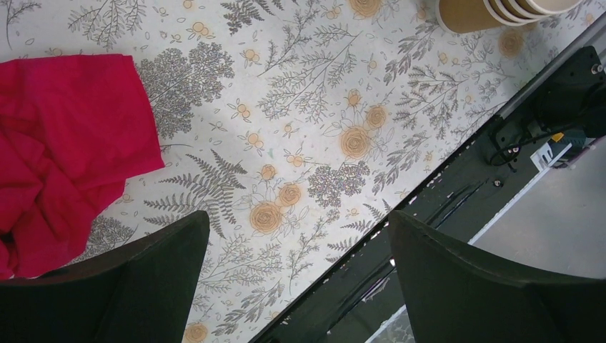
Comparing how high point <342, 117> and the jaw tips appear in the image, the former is higher.
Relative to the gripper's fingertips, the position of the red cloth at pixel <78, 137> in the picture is higher.
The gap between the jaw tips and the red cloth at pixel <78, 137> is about 28.3 cm.
